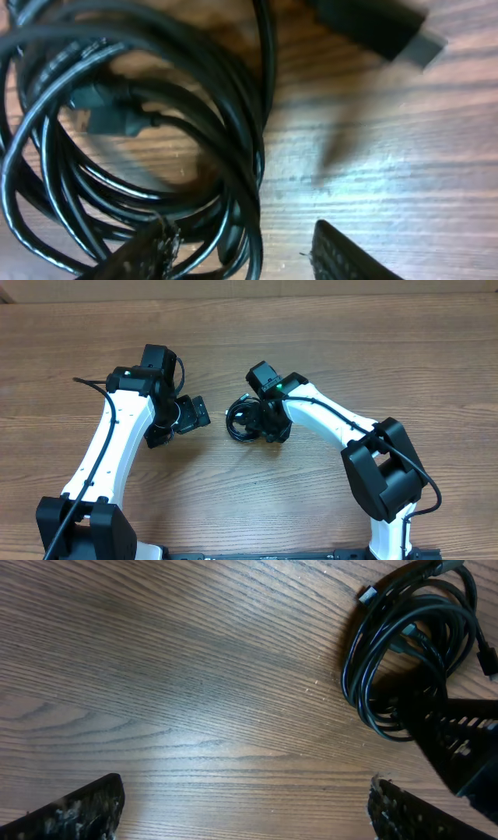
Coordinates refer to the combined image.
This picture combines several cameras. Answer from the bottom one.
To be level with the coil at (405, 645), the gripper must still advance 13.3 centimetres.
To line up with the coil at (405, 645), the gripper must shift right.
